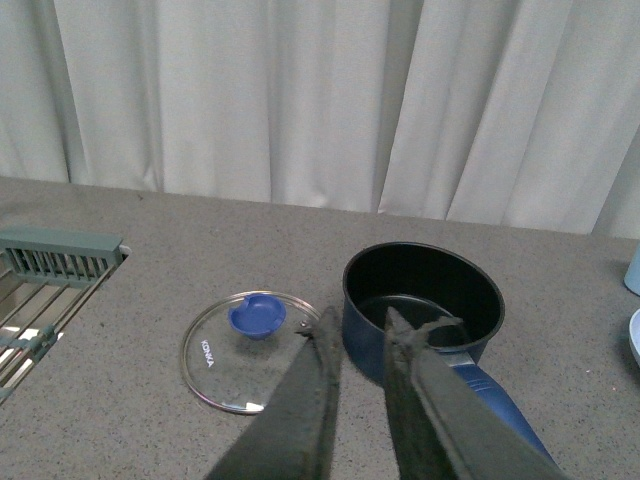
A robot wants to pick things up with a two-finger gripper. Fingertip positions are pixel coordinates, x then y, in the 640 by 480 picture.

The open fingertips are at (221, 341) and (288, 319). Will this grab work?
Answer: Yes

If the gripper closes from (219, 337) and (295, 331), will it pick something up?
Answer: Yes

